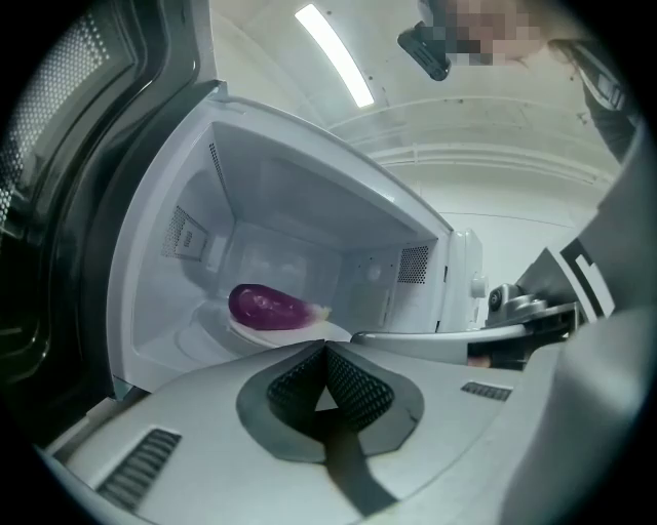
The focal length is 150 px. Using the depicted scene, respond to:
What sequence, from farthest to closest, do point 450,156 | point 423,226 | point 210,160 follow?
point 450,156
point 423,226
point 210,160

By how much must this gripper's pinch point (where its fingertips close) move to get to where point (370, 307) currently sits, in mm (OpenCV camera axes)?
(66, 28, 160)

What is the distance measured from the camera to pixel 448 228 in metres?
0.201

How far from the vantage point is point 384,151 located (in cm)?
181.4

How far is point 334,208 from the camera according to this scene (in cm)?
19.8

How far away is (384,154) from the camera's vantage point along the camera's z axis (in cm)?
182.2

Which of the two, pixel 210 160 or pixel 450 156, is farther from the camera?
pixel 450 156

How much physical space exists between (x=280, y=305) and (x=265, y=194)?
0.480 feet

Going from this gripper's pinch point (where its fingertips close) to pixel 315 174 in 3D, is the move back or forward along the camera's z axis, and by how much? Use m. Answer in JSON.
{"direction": "forward", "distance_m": 0.024}

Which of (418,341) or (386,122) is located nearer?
(418,341)

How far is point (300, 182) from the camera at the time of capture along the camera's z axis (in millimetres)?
151

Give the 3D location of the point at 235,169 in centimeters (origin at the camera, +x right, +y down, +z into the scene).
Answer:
(-10.1, -10.1, 13.8)

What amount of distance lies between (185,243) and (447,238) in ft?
1.205

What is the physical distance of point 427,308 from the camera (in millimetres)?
182

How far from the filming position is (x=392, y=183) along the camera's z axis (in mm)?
148

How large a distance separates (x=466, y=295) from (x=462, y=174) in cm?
267.1

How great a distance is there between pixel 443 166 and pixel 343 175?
2844 mm

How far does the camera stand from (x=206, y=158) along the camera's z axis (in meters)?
0.098

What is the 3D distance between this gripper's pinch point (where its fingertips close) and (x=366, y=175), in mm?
141

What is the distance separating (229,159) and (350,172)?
11.9 centimetres

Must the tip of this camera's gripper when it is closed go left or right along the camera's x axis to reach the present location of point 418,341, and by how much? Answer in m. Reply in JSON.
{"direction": "right", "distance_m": 0.038}

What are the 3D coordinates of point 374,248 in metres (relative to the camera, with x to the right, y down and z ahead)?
(0.089, -0.028, 0.299)

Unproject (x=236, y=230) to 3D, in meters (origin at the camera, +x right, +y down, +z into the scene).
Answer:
(-0.200, -0.070, 0.303)

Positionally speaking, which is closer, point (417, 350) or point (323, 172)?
point (417, 350)

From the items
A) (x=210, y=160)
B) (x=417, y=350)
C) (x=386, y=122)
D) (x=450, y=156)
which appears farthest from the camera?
(x=386, y=122)

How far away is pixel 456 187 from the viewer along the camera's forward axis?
5.563 feet

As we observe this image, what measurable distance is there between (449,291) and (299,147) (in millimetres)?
252
